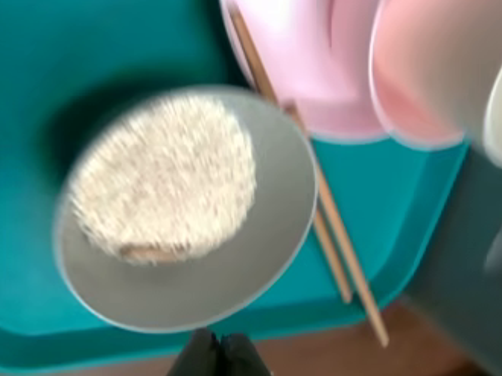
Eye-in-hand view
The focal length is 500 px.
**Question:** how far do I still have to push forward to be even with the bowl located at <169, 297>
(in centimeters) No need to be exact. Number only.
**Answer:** 13

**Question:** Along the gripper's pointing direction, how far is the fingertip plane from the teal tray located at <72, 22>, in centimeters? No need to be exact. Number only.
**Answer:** 14

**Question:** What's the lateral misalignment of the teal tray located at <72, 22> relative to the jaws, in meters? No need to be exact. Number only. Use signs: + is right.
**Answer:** -0.06

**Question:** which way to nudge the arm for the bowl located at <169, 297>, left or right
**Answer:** left

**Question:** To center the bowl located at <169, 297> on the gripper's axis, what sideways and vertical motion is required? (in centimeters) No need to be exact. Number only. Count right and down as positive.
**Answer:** -3, 9

